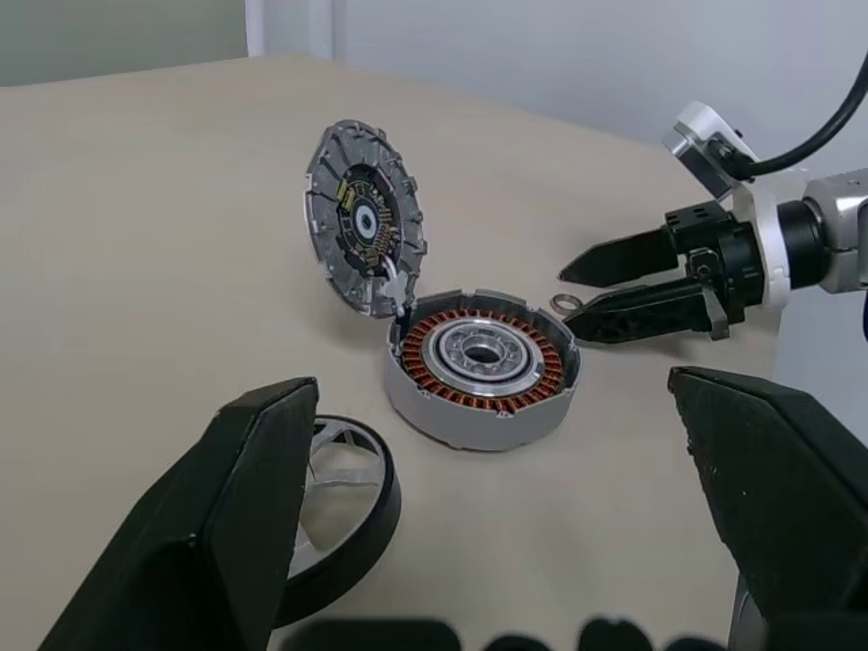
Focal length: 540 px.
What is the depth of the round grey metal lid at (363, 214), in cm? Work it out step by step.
Real size ≈ 8.6 cm
Endpoints: (343, 120), (386, 317)
Size in pixels = √((386 - 343)² + (317 - 120)²) = 202 px
Depth = focal length × real size / size in pixels = 540 × 8.6 / 202 = 23.0 cm
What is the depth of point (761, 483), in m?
0.076
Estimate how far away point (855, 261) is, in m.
0.252
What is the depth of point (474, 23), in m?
0.824
